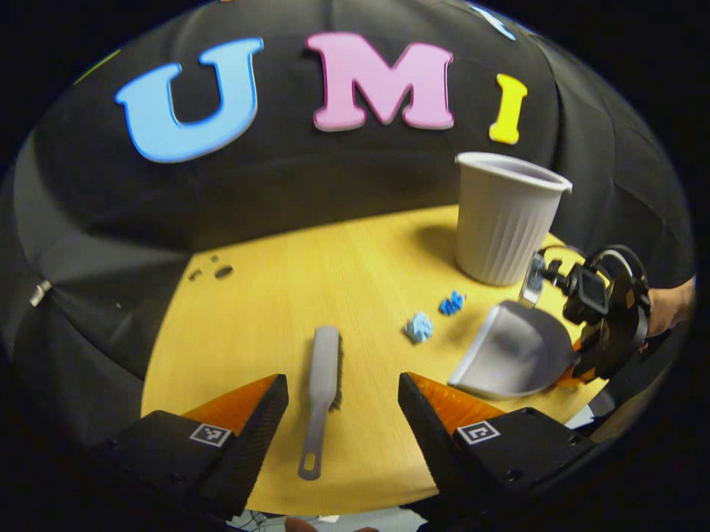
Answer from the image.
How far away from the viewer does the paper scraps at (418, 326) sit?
35.7 cm
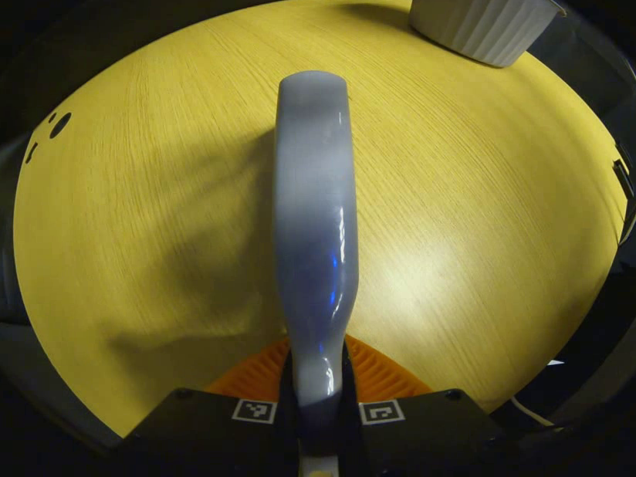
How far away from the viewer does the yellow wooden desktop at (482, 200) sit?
15.5 cm
